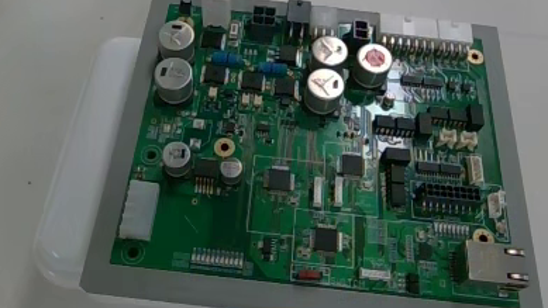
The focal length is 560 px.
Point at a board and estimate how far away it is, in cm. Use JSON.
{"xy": [366, 193], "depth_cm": 25.2}
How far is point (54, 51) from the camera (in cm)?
44.9
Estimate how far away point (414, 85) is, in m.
0.285
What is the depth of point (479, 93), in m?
0.283
